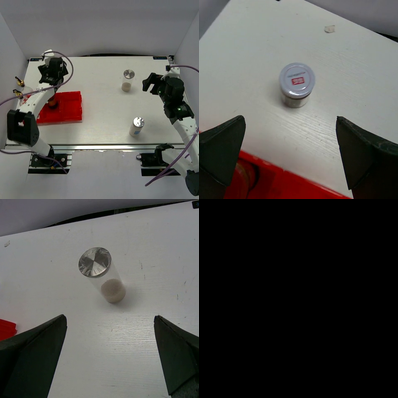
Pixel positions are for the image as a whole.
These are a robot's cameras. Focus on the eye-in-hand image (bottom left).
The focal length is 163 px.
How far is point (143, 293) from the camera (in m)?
0.43
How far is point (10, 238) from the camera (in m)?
0.67
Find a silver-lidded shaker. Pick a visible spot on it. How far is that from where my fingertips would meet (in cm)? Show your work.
Where the fingertips would meet: at (110, 319), depth ≈ 14.9 cm
Silver-lidded shaker: at (109, 284), depth ≈ 35.6 cm
Forward = object depth - fingertip depth = 35.6 - 14.9 = 20.7 cm
Right of the fingertips ≈ -1.1 cm
Down from the fingertips ≈ -5.3 cm
Distance = sqrt(forward^2 + right^2 + down^2) = sqrt(20.7^2 + (-1.1)^2 + (-5.3)^2) = 21.4 cm
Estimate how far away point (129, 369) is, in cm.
37.3
